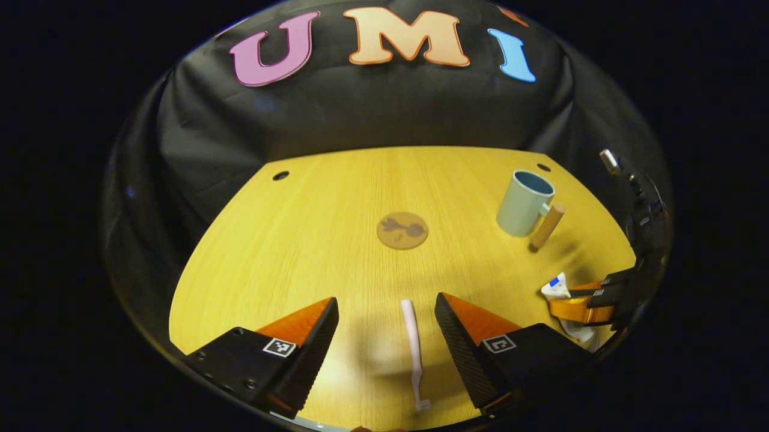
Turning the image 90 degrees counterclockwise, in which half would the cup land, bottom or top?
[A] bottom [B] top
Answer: B
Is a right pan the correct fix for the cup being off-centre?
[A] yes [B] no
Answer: A
